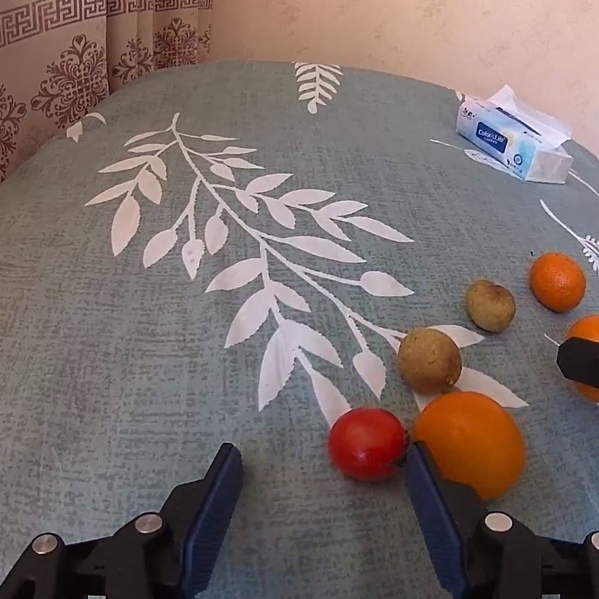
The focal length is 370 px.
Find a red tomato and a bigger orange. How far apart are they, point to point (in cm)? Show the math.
Red tomato: pixel (367, 444), depth ≈ 12.0 cm
Bigger orange: pixel (470, 443), depth ≈ 11.5 cm
Gap in the image plane ≈ 3.5 cm
Depth gap = 12.0 - 11.5 = 0.5 cm
Total distance = sqrt(gap in the image plane^2 + depth gap^2) = sqrt(3.5^2 + 0.5^2) = 3.5 cm
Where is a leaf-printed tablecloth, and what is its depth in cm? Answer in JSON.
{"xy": [145, 379], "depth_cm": 13.9}
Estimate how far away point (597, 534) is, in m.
0.061
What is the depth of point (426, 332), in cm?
14.9
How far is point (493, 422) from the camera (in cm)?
11.7
